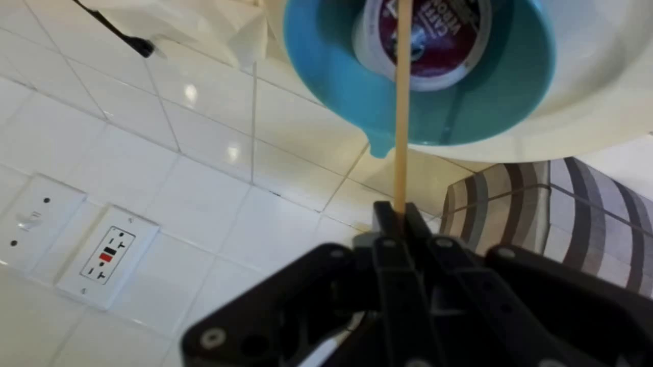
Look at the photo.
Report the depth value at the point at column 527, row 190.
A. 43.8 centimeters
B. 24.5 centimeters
B.
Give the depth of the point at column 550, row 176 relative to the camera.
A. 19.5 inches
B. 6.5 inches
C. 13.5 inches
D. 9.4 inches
D.
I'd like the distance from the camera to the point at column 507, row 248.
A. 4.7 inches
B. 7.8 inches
A.
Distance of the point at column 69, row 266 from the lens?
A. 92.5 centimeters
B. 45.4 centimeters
B.
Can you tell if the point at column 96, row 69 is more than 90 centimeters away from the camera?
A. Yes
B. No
B.
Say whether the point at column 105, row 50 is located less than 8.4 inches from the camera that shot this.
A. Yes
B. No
B.
